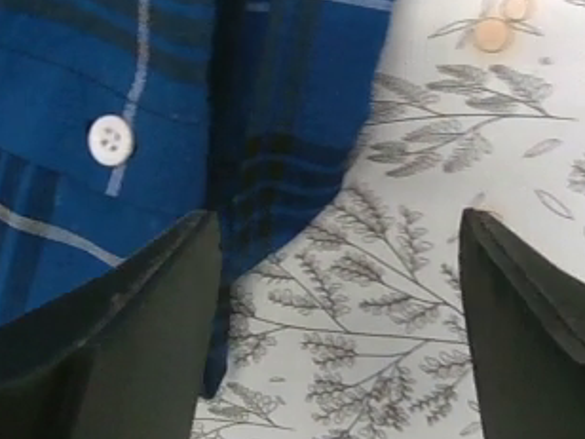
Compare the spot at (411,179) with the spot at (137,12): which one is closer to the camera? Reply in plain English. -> Should be the spot at (137,12).
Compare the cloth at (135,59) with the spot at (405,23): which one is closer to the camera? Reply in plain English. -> Should be the cloth at (135,59).
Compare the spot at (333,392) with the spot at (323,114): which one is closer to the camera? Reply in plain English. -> Should be the spot at (323,114).
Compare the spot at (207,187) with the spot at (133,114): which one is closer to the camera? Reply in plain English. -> Should be the spot at (133,114).
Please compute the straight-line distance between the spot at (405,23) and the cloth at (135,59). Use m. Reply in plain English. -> Around 0.087 meters.
